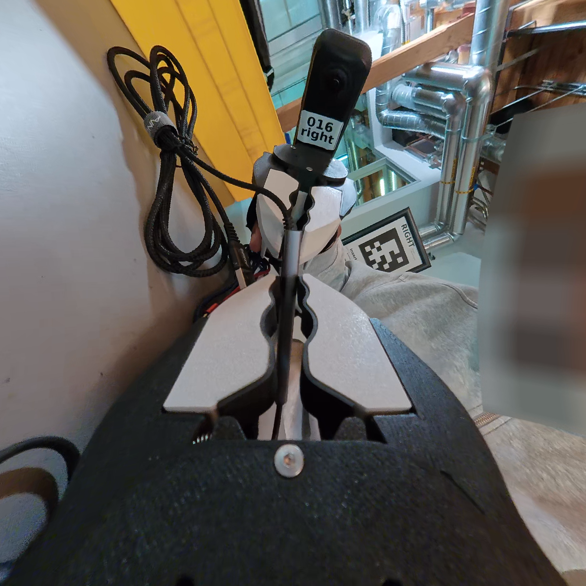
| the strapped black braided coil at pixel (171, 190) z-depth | 152 mm |
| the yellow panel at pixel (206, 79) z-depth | 255 mm |
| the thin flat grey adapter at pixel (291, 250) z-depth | 125 mm |
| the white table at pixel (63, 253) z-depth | 87 mm |
